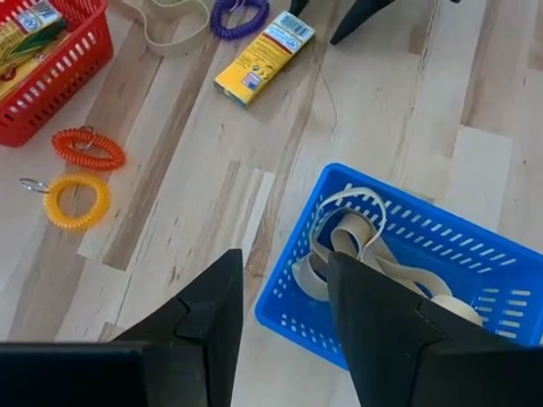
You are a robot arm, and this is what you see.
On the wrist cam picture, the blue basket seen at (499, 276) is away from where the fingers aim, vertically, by seven centimetres down.
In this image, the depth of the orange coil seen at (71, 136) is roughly thirty-one centimetres.
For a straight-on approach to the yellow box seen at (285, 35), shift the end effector two centimetres right and nine centimetres up.
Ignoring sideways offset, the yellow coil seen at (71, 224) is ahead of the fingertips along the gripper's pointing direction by seventeen centimetres.
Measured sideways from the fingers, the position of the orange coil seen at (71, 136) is sixteen centimetres left.
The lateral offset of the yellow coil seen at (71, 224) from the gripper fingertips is fifteen centimetres left.
